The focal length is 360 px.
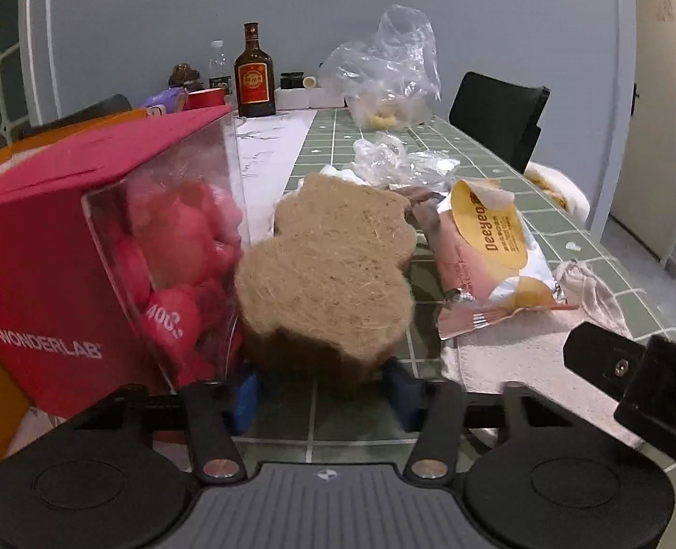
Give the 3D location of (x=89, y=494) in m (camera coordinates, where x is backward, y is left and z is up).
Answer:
(-0.041, 0.043, -0.038)

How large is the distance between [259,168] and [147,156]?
37.6 cm

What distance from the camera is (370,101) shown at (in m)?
0.593

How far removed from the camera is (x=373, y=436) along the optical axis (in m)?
0.139

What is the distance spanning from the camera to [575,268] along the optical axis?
20.7 cm

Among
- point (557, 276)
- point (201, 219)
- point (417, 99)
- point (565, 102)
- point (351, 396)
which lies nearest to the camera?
point (201, 219)

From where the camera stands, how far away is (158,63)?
33.24 inches

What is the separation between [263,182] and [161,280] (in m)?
0.308

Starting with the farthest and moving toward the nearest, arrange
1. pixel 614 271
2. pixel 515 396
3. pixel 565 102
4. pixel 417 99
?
pixel 565 102, pixel 417 99, pixel 614 271, pixel 515 396

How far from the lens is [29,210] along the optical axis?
6.8cm

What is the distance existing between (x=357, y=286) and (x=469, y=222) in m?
0.091

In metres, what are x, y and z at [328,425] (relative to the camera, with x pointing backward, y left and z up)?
(-0.145, 0.004, -0.065)

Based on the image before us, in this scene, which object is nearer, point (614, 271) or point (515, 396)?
point (515, 396)

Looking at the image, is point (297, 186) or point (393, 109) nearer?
point (297, 186)

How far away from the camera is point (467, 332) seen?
0.177m

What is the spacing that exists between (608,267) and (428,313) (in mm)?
183

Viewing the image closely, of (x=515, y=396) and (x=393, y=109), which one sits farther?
(x=393, y=109)

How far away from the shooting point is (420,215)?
0.220 metres

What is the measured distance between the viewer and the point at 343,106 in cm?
88.7

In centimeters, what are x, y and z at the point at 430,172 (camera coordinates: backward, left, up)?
(-28.2, -7.7, 8.6)

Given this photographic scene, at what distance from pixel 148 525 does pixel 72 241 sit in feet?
0.236

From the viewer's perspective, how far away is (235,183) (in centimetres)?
17.5

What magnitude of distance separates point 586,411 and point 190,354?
178mm
